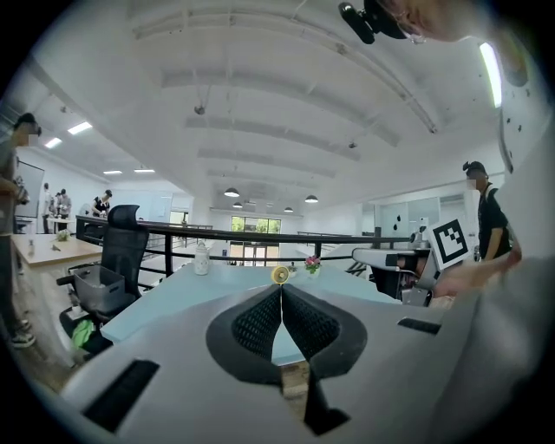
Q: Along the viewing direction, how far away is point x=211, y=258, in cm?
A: 101.5 cm
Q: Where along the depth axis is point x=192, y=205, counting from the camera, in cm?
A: 457.9 cm
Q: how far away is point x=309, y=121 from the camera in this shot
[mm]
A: 2655 mm
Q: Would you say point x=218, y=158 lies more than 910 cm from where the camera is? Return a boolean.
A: False
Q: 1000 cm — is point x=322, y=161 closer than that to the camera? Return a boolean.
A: True
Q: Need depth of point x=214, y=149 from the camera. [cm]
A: 385.2 cm
